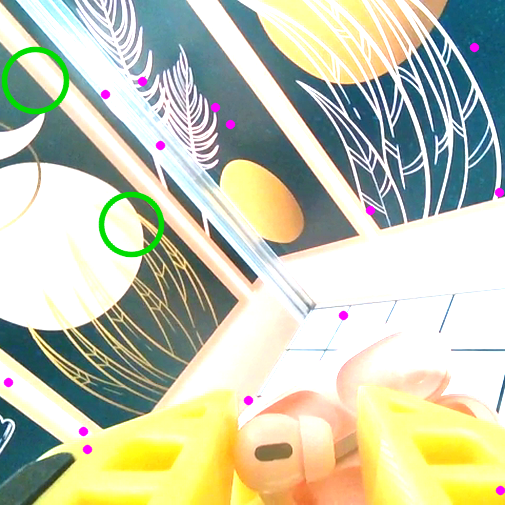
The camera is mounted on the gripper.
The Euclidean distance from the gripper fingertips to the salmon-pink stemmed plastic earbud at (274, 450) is 1 cm.
